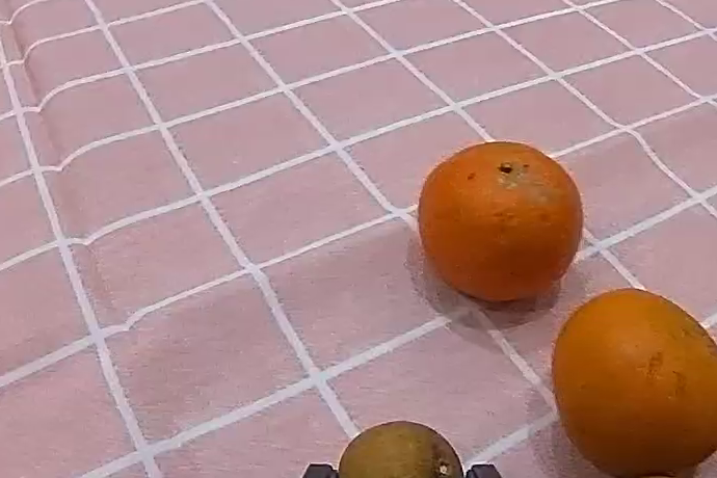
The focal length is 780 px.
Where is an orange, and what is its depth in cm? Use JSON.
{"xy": [645, 393], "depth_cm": 15.2}
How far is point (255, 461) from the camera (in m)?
0.173
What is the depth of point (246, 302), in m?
0.202
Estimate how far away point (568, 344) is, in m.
0.164
